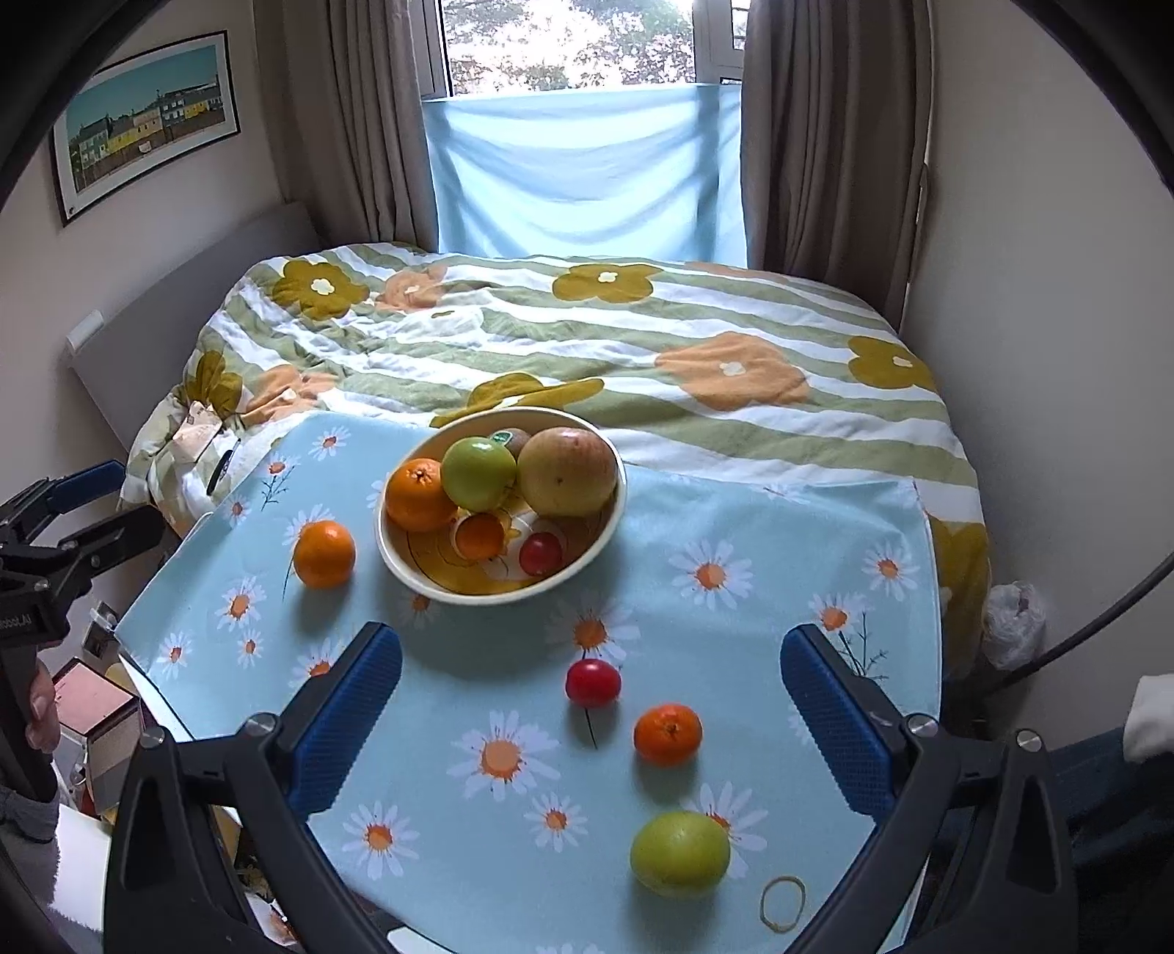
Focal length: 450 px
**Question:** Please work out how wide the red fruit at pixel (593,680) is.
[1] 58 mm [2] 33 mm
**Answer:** [2]

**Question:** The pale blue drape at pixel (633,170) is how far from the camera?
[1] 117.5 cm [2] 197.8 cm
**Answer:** [1]

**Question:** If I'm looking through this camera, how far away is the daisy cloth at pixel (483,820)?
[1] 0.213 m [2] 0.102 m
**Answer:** [1]

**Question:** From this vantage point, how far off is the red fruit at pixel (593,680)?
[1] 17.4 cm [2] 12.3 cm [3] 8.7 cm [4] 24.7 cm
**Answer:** [4]

